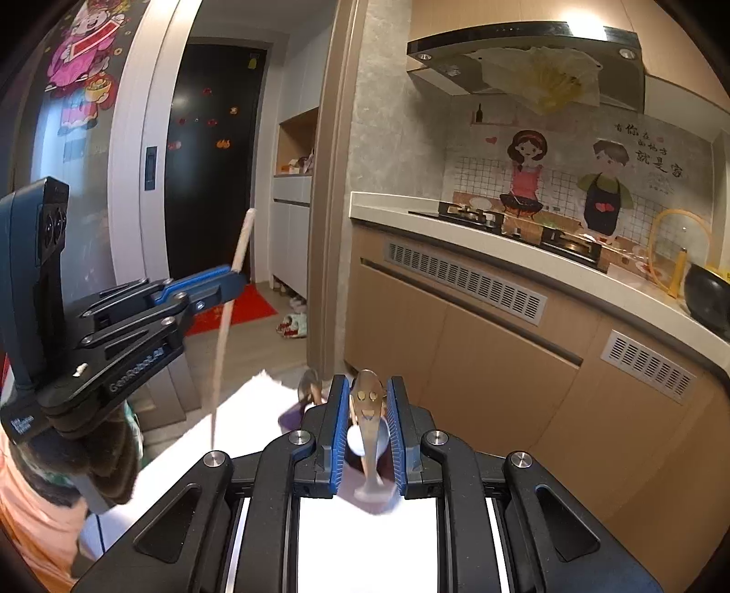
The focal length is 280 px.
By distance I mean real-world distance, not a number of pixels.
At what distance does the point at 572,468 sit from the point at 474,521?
885mm

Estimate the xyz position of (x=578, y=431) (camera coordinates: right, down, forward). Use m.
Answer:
(0.581, 0.335, 0.549)

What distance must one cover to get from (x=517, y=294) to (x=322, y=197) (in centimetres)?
79.3

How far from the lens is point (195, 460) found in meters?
0.36

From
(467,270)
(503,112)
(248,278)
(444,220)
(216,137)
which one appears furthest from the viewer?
(248,278)

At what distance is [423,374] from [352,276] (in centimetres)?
50.8

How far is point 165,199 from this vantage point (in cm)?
169.2

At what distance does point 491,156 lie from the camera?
3.697ft

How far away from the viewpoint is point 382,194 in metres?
1.16

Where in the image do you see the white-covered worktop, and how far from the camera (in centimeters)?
(365,538), 29.6 centimeters

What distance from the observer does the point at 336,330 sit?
1.30 meters

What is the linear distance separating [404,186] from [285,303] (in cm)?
135.4

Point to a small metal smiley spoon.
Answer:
[368, 405]

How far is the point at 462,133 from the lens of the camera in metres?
1.20

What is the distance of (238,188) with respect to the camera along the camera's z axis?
2.04 meters

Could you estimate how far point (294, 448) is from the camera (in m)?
0.07

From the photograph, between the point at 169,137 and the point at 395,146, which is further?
the point at 169,137

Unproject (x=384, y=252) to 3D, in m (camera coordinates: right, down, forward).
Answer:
(0.070, -0.210, 1.026)

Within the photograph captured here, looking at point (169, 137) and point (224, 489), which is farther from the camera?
point (169, 137)
